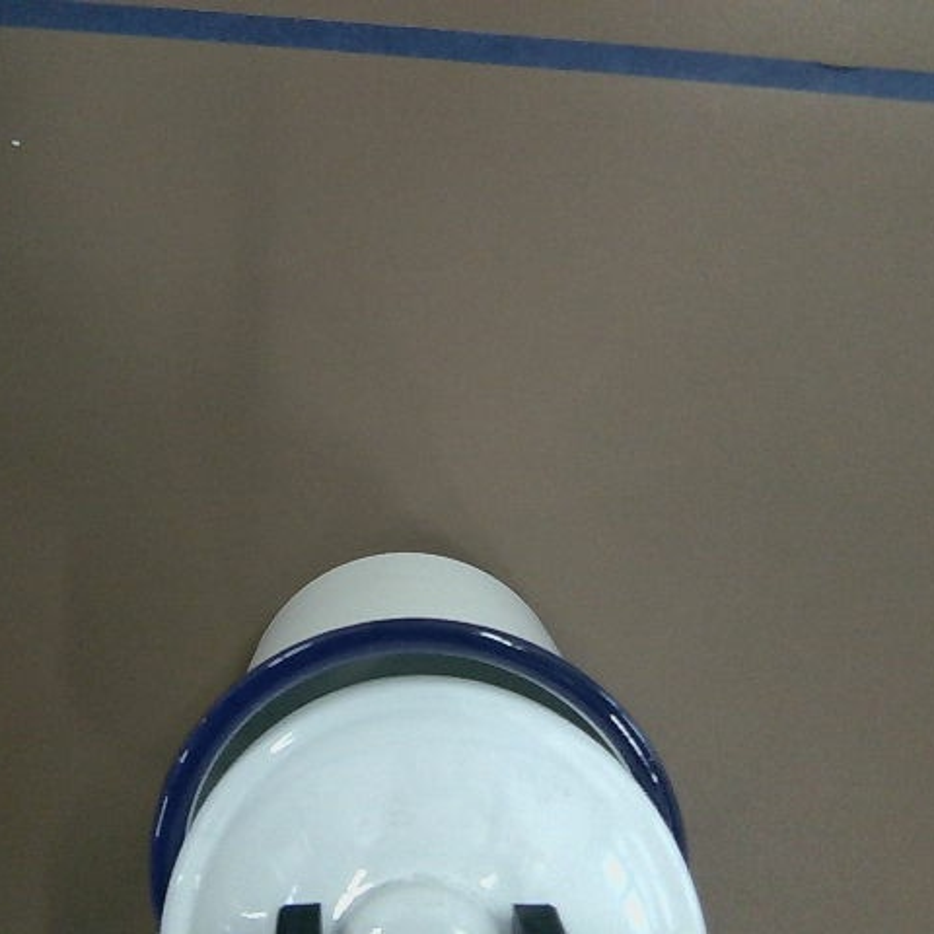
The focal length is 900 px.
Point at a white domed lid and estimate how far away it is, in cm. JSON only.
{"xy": [425, 806], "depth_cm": 15.3}
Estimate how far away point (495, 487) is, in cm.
29.2
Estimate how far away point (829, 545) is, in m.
0.29
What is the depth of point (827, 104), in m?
0.29
